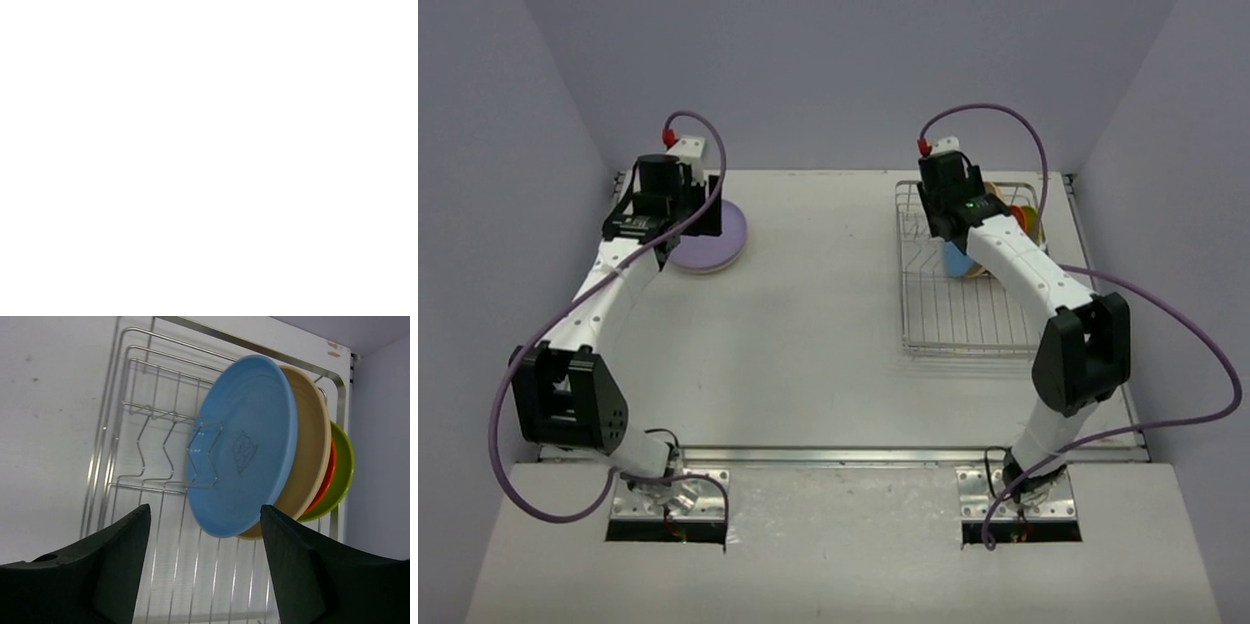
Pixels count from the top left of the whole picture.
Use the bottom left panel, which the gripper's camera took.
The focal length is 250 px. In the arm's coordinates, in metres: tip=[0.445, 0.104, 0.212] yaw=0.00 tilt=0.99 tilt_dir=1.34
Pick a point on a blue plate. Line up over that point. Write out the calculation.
Blue plate: pixel (250, 431)
Spot straight below the gripper: (153, 505)
Offset right in the picture ≈ 0.084 m
Offset up in the picture ≈ 0.079 m
Picture right, in the arm's axes = (cos(yaw), sin(yaw)) = (cos(0.00), sin(0.00)) = (1.000, 0.000)
Picture up, in the arm's axes = (-sin(yaw), cos(yaw)) = (0.000, 1.000)
Move = offset right × picture right + offset up × picture up = 0.084 × (1.000, 0.000) + 0.079 × (0.000, 1.000) = (0.084, 0.079) m
Target = tip + move = (0.445, 0.104) + (0.084, 0.079) = (0.529, 0.183) m
Distance to move = √(0.084² + 0.079²) = 0.115 m
Lined up before moving (within 0.02 m)? 0.115 ≥ 0.02, so no
